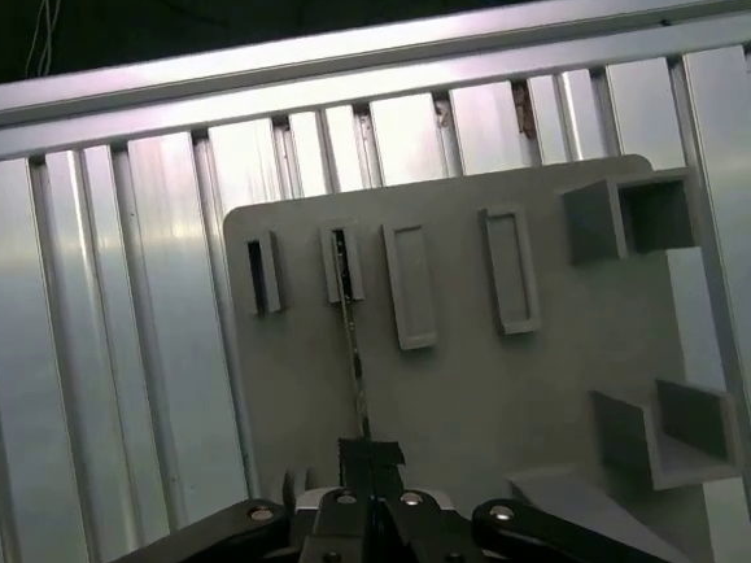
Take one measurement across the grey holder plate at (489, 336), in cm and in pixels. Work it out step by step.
True size ≈ 20.7 cm
Opposite edges: (248, 413), (682, 358)
Size in pixels = √((682 - 248)² + (413 - 358)²) = 437 px
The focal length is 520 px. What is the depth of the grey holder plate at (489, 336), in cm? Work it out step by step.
Distance = focal length · true size / size in pixels = 520 · 20.7 / 437 = 24.6 cm
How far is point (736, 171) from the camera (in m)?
0.253
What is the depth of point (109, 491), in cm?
24.4
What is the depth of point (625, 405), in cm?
21.4
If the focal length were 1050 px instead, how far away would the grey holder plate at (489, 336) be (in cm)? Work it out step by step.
Distance = focal length · true size / size in pixels = 1050 · 20.7 / 437 = 49.7 cm
